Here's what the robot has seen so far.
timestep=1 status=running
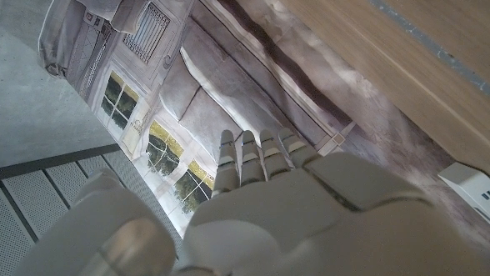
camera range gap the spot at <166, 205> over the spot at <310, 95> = 21.7 centimetres
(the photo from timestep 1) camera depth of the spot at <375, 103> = 51.3 centimetres
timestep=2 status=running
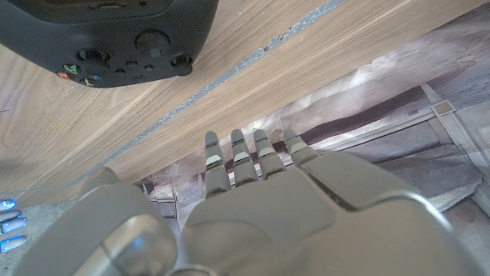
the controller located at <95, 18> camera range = 11.0 centimetres
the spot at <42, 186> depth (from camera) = 45.1 centimetres
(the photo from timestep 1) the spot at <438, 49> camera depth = 24.0 centimetres
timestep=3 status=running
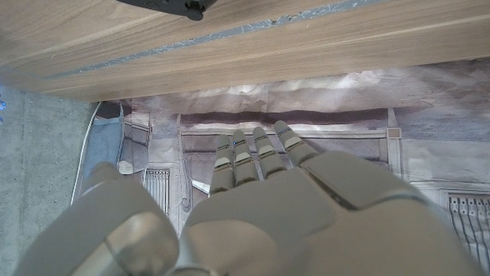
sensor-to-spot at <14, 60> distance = 38.3 centimetres
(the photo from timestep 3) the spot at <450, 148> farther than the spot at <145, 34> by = 13.9 centimetres
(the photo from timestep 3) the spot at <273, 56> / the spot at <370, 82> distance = 28.8 centimetres
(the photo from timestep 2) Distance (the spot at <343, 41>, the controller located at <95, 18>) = 33.7 centimetres
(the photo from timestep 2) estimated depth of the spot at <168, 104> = 30.5 centimetres
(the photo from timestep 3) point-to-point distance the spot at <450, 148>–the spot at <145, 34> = 65.4 centimetres
